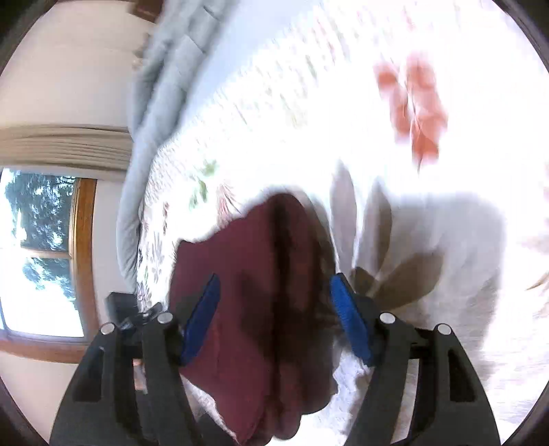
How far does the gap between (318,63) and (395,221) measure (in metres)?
0.20

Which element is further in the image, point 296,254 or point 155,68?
point 155,68

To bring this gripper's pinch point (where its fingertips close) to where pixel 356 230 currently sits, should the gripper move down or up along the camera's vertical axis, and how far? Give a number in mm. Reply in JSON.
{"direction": "up", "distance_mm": 34}

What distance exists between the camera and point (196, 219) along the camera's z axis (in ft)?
1.39

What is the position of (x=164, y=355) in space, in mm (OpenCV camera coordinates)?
(-39, 45, 55)

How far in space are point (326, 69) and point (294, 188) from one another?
0.480 feet

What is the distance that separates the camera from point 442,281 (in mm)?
101

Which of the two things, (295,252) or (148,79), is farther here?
(148,79)

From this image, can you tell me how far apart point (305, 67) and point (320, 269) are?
24.3cm

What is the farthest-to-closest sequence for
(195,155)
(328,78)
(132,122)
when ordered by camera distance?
(132,122) → (195,155) → (328,78)

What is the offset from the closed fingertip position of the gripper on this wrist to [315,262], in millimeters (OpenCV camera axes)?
(33, -6, 48)

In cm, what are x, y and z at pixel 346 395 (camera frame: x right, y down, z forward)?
(6.5, 15.6, 14.0)

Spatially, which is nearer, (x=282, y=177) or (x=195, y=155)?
(x=282, y=177)

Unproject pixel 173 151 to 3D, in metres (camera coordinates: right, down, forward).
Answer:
(-0.326, -0.241, 0.584)

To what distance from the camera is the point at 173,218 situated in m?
0.53

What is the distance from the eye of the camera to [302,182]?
210 mm

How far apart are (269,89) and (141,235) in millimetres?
838

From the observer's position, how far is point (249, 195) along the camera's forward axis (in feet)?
0.93

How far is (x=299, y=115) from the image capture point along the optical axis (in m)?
0.22

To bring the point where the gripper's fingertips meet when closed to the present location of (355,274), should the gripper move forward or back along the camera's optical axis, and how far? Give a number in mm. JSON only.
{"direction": "forward", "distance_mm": 26}

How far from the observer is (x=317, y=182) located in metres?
0.19

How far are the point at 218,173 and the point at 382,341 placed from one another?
36.6cm

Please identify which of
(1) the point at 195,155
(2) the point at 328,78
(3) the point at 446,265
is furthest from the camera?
(1) the point at 195,155

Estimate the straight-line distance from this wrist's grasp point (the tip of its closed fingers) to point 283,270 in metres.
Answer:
0.05

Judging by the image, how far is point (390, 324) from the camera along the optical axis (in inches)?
2.67

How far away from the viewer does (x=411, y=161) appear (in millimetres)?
122

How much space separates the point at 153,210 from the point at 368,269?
762 millimetres
